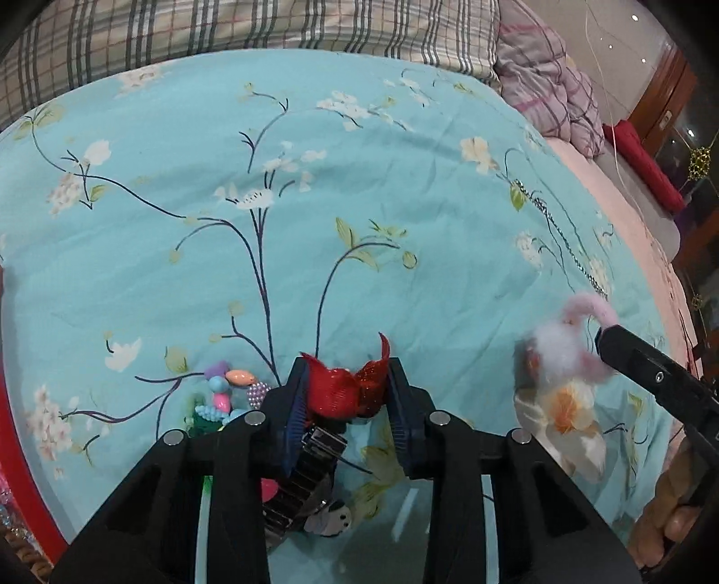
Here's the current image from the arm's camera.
Operator: i need the depth for the point at <375, 401>
In m, please.
Robot: 0.107 metres
Operator: Which is the far one, the point at <204, 235> or the point at <273, 494>?
Robot: the point at <204, 235>
Operator: Camera-to-point at <339, 57> range, in m?
Robot: 0.257 metres
Operator: Along the optical axis, what's the offset from the point at <451, 347> to the point at <331, 186>, in m?
Robot: 0.033 metres
Operator: How far is it from the point at <339, 57> over to the point at <331, 186>, in m?
Robot: 0.246 metres
